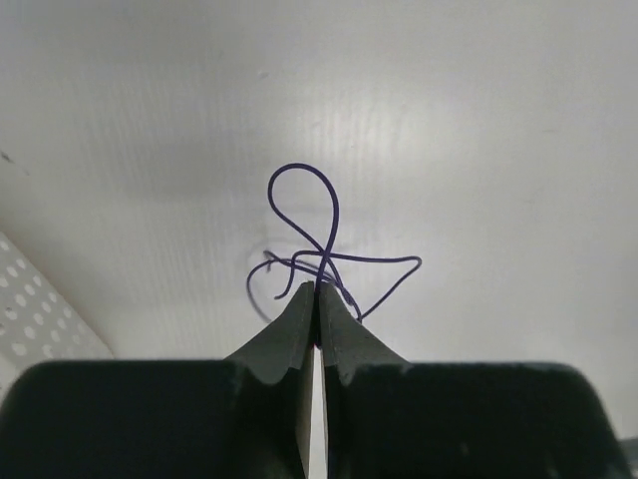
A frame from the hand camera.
depth check: the spot at pixel 65,38 vs the spot at pixel 109,377, which is farther

the spot at pixel 65,38

Depth estimate for the spot at pixel 159,258, please.

227mm

The spot at pixel 509,39 — depth?

219mm

In this picture, how far from the camera is the spot at pixel 584,190?

257mm

How far is the spot at pixel 325,171 from where the picture was taken?

226mm

The spot at pixel 325,171 from the spot at pixel 159,258, distance?

109mm

is the spot at pixel 274,50 closer than 90mm to the camera

no

